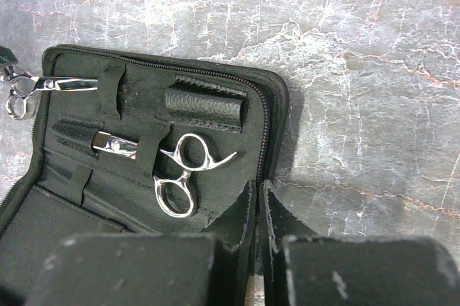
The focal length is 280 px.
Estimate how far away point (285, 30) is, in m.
0.161
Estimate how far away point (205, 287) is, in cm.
3.1
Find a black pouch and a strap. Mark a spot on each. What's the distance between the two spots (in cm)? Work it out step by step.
Black pouch: pixel (161, 98), depth ≈ 18.1 cm
Strap: pixel (110, 76), depth ≈ 19.6 cm
Offset across the image ≈ 4.7 cm
Depth offset = 19.6 − 18.1 = 1.5 cm
Distance = √(offset across the image² + depth offset²) = √(4.7² + 1.5²) = 4.9 cm
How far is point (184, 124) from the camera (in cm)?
17.5
